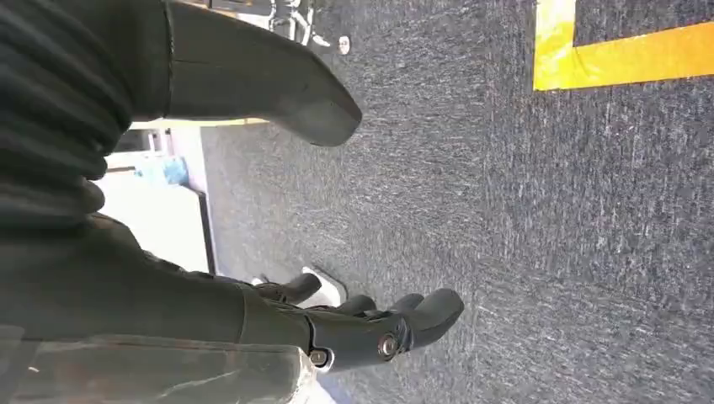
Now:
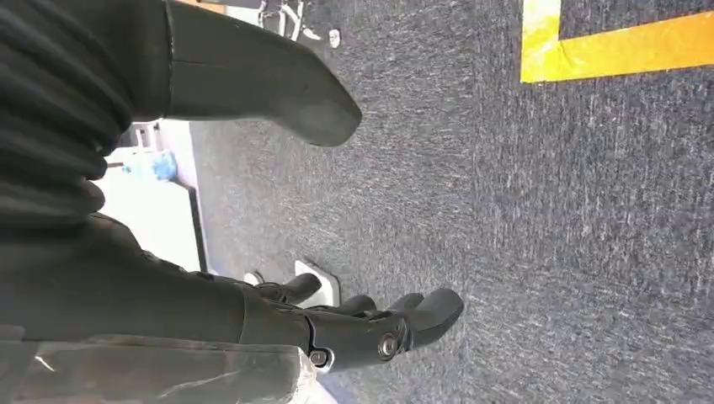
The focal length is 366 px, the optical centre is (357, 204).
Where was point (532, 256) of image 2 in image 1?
[544, 268]
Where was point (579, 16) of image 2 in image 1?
[595, 22]
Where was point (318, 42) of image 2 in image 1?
[328, 49]
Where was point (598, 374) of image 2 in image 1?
[614, 392]
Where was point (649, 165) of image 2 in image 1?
[668, 176]
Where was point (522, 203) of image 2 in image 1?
[534, 213]
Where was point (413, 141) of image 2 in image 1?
[423, 149]
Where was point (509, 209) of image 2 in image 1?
[521, 220]
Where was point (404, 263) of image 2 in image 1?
[412, 272]
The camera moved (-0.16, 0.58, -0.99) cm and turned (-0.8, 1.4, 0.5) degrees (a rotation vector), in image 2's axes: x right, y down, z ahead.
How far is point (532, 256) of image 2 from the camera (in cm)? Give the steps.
Match in image 1: (544, 268)
Lens distortion: small
Corrected for the turn = (544, 268) rotated by (0.8, -1.4, -0.5) degrees = (533, 260)
Disparity in y = 260 - 256 = 4 px, too small to triangulate
Depth ≈ 69.5 cm
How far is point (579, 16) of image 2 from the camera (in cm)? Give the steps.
Match in image 1: (595, 22)
Lens distortion: small
Corrected for the turn = (595, 22) rotated by (0.8, -1.4, -0.5) degrees = (582, 16)
Disparity in x = 582 - 579 = 3 px, too small to triangulate
Depth ≈ 54.9 cm
